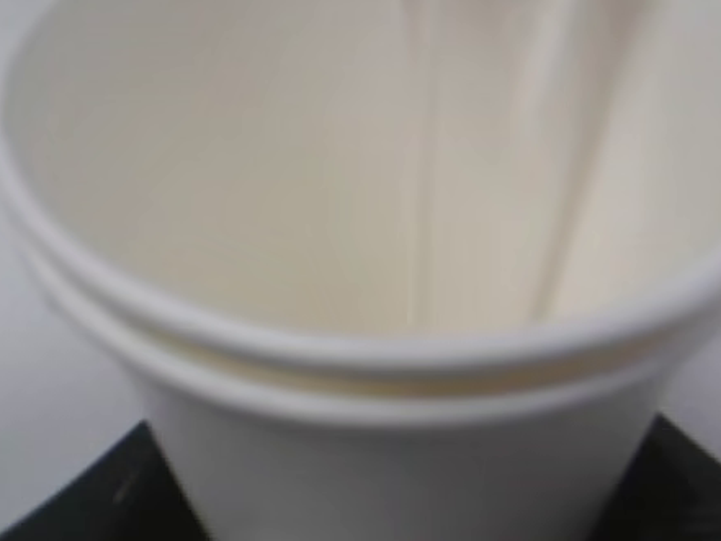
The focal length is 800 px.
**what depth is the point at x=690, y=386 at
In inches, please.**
6.8 in.

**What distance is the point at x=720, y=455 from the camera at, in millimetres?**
Around 161 mm.

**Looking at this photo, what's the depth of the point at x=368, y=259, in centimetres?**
It's about 13.5 cm away.

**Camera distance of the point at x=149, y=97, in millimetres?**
97 mm or so.

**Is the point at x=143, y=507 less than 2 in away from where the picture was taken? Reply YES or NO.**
NO

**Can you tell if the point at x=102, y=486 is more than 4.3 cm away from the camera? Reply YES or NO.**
YES

